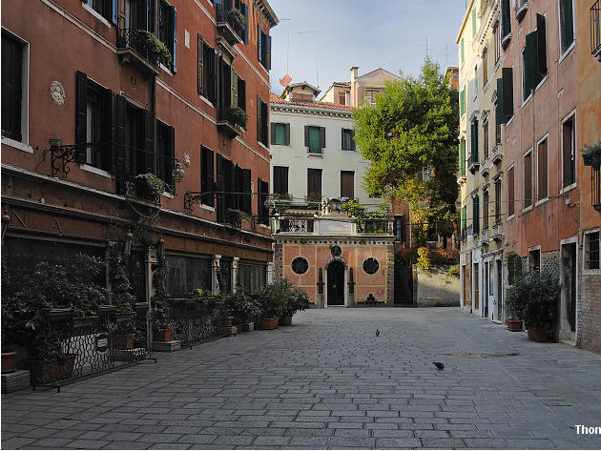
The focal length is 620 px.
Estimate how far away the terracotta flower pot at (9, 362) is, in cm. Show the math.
Endpoints: (8, 351), (8, 373)
Actual size ≈ 28.6 cm
Size in pixels = 373 − 351 = 22 px
Distance from the camera = focal length × actual size ÷ size in pixels = 620 × 28.6 ÷ 22 = 806.0 cm
